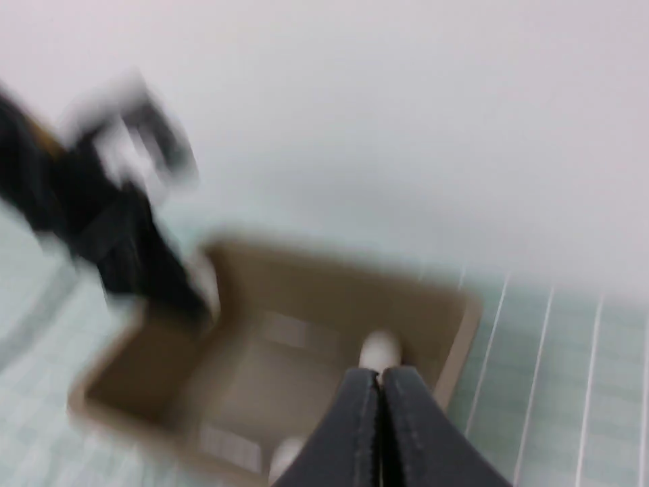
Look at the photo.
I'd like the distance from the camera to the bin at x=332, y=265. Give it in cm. 57.3 centimetres
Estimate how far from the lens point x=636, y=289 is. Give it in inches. 23.6 inches
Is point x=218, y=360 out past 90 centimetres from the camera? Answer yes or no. no
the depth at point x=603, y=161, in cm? 51.3 centimetres
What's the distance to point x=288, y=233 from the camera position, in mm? 749 millimetres
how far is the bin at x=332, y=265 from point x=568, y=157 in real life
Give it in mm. 231 millimetres
